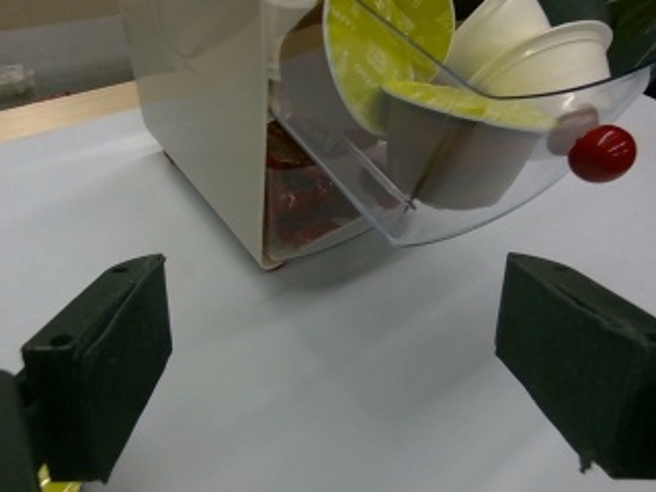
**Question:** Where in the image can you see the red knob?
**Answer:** (601, 152)

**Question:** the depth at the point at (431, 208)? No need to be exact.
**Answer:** 14 cm

